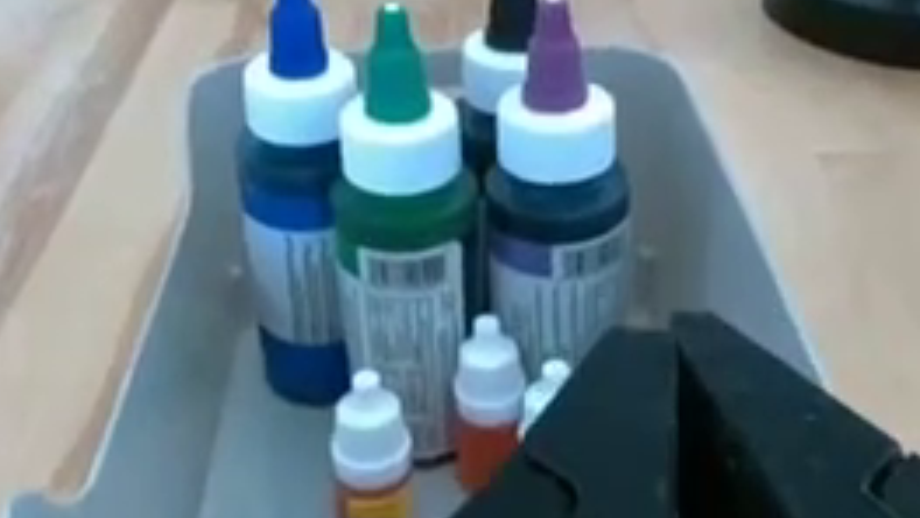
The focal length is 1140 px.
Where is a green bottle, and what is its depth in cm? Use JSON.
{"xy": [407, 187], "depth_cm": 25.1}
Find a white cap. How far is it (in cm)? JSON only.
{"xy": [369, 446], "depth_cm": 24.9}
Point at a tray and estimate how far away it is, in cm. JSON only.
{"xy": [208, 470], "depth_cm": 28.6}
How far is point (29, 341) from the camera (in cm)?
34.0
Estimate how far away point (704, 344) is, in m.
0.10
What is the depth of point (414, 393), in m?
0.28
